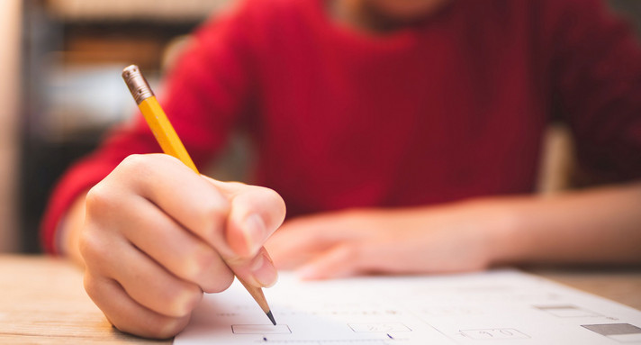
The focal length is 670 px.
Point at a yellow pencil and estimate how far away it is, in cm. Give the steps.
Position in the image: (171, 144)
Opposite edges: (128, 67), (274, 322)
Apparent span = sqrt((274 - 128)^2 + (322 - 67)^2) = 294 px
True span ≈ 12.0 cm
Depth = focal length * true span / apparent span = 670 * 12.0 / 294 = 27.3 cm
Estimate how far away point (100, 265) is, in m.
0.262
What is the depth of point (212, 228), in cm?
24.5
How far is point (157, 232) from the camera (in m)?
0.252
